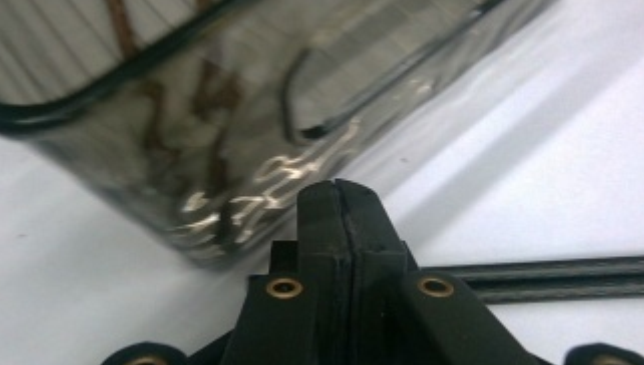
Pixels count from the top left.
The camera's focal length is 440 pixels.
Measured from the camera, the surface at <480, 339> is 5.9 cm away.
The distance from the camera to the surface at <273, 55> is 6.2 cm.
The surface at <273, 55> and the surface at <536, 87> sit about 10.5 cm from each other.
From the lens, the surface at <338, 285> is about 7.6 cm away.
The z-distance from the camera to the surface at <27, 215> is 12.2 cm.
